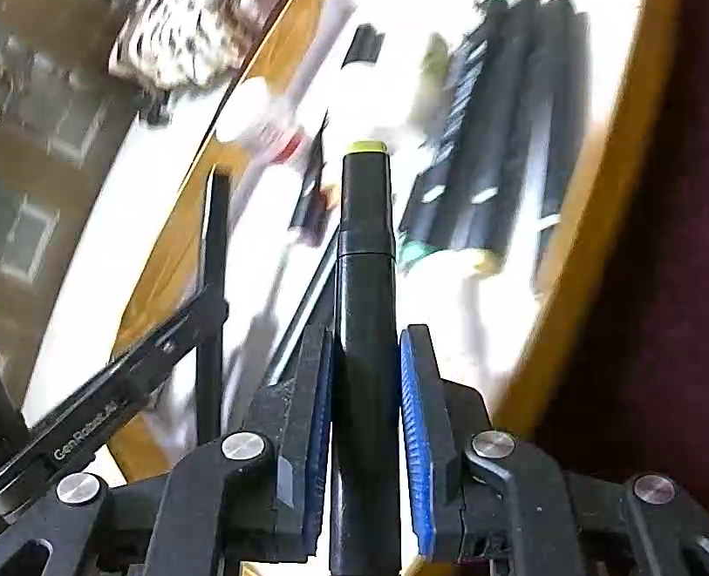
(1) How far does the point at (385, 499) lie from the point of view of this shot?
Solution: Somewhere near 107 mm.
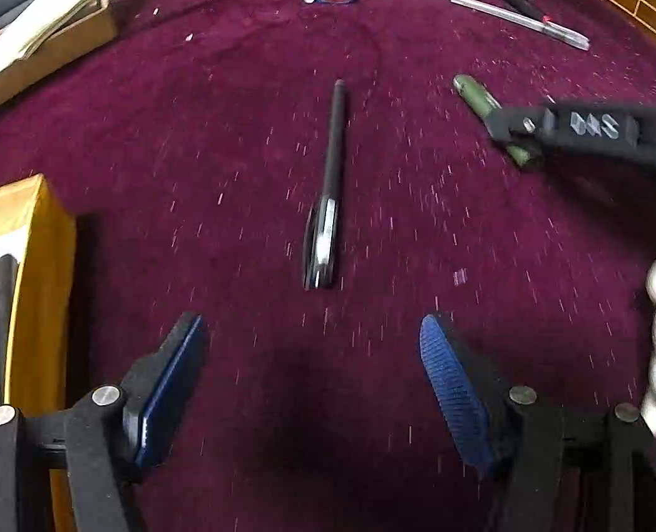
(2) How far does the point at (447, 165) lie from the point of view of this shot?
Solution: Somewhere near 206 mm.
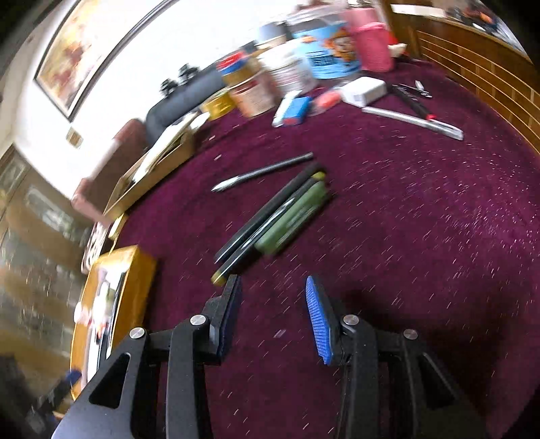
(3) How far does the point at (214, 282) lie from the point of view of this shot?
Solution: Somewhere near 209 mm.
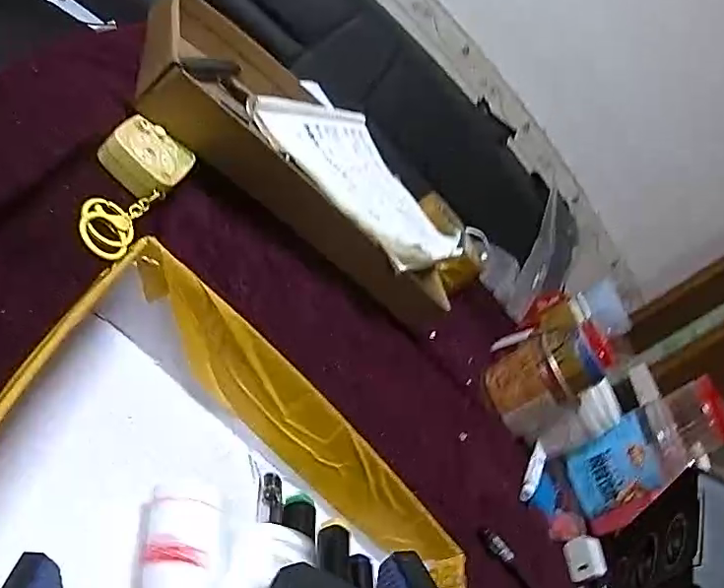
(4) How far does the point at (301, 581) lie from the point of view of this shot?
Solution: Somewhere near 168 mm.
